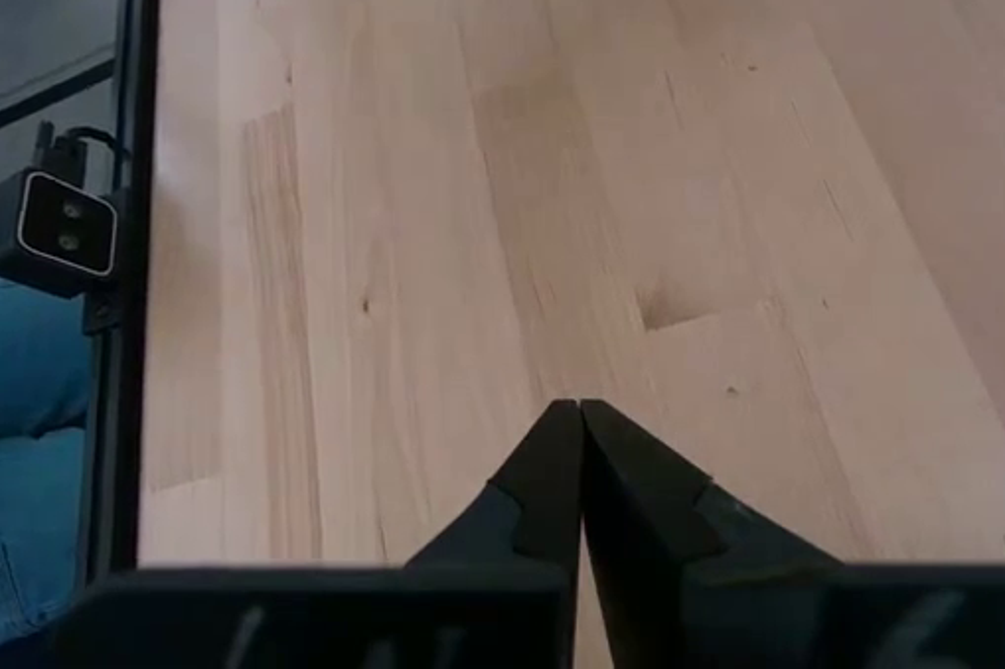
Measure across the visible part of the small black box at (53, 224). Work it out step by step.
True size ≈ 5.1 cm
Edge pixels: (33, 287), (67, 184)
Apparent size = √((67 − 33)² + (287 − 184)²) = 108 px
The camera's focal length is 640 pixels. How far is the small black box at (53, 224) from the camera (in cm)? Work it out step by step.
Distance = focal length × true size / apparent size = 640 × 5.1 / 108 = 30.2 cm
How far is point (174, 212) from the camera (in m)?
0.333
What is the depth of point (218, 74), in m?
0.357
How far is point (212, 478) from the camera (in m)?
0.273
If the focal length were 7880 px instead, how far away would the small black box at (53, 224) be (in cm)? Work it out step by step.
Distance = focal length × true size / apparent size = 7880 × 5.1 / 108 = 372.1 cm
